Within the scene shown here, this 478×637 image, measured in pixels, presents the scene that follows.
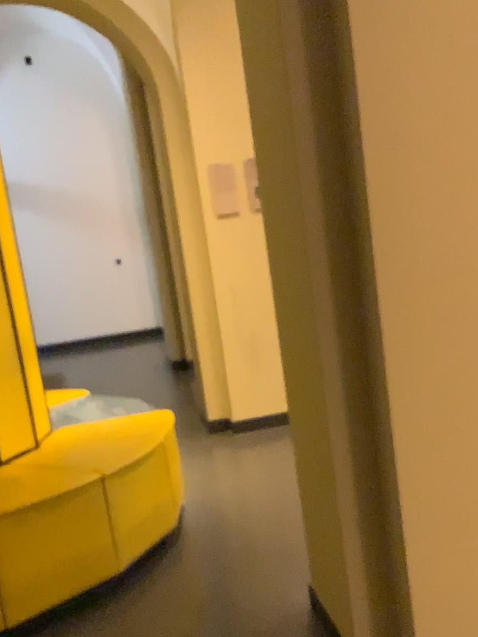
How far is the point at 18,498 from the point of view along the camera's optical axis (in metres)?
3.16

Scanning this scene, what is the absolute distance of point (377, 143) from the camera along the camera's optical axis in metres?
2.24

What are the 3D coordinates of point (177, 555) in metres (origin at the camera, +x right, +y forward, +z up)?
(-0.26, 3.72, -1.02)

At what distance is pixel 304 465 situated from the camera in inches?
113

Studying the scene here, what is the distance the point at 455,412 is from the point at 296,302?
21.5 inches

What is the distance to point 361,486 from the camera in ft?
8.11

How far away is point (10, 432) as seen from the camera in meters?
3.82

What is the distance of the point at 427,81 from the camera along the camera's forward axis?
224cm

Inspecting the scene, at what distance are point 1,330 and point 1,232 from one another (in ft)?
1.43

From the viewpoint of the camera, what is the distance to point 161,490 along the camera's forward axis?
3.73m

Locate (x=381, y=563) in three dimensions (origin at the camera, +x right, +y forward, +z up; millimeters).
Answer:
(416, 2507, -711)

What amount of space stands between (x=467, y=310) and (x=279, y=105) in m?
0.75

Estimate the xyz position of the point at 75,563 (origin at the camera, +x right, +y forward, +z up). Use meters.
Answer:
(-0.62, 3.30, -0.93)

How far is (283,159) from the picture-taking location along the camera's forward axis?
245 cm

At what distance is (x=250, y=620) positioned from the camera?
3.01 metres
